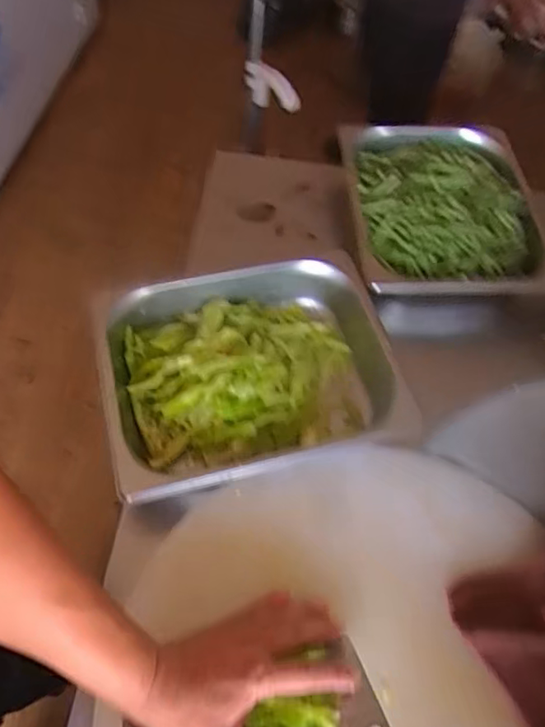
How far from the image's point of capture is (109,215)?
1933 millimetres

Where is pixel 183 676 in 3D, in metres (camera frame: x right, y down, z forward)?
(-0.065, 0.229, 0.413)

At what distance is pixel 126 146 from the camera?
1.97m

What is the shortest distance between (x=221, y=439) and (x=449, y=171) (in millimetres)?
479

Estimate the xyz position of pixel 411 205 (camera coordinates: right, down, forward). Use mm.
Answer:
(182, -207, 739)

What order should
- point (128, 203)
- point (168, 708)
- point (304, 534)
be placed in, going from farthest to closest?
point (128, 203) > point (304, 534) > point (168, 708)

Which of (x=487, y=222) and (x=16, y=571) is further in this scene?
(x=487, y=222)

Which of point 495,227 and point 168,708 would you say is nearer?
point 168,708

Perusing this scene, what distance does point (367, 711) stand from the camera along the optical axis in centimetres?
43.3

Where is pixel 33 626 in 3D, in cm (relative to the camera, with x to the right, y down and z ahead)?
(-15.8, 17.3, 37.3)

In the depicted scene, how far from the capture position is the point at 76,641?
381 millimetres

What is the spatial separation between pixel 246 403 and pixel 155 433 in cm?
10.6

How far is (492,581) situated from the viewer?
20.12 inches

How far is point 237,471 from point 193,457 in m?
0.09

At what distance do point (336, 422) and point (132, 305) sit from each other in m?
0.28

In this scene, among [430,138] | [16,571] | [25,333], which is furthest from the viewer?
[25,333]

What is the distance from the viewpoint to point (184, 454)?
61.1cm

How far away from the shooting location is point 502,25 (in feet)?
6.88

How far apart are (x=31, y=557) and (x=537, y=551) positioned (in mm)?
432

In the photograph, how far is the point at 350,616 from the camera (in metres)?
0.53

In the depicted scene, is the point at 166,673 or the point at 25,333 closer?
the point at 166,673

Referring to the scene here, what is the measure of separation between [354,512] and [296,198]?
1.564 ft

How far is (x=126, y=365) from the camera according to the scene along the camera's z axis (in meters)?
0.65
